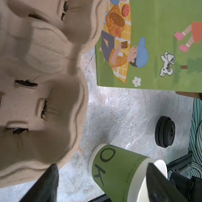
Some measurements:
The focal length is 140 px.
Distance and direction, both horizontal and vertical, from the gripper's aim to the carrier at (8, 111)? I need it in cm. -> Left: 9.1 cm; up: 0.7 cm
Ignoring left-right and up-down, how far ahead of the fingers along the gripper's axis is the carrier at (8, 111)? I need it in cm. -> 5.4 cm
